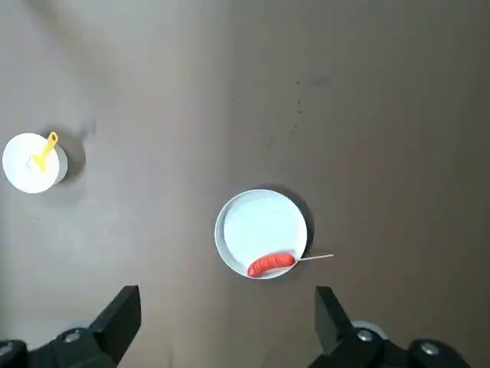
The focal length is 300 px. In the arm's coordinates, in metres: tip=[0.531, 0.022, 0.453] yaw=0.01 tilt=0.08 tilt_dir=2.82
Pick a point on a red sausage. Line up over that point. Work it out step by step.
Red sausage: pixel (269, 262)
Spot straight below the gripper: (260, 192)
Offset right in the image ≈ 0.019 m
Offset up in the image ≈ -0.137 m
Image right, in the arm's axes = (cos(yaw), sin(yaw)) = (cos(0.01), sin(0.01)) = (1.000, 0.010)
Image up, in the arm's axes = (-sin(yaw), cos(yaw)) = (-0.010, 1.000)
Move = offset right · image right + offset up · image up = 0.019 · (1.000, 0.010) + (-0.137) · (-0.010, 1.000) = (0.020, -0.137) m
Target = tip + move = (0.531, 0.022) + (0.020, -0.137) = (0.551, -0.115) m
Length of the move = √(0.020² + (-0.137)²) = 0.138 m
Lined up before the move (within 0.02 m)? 0.138 ≥ 0.02, so no
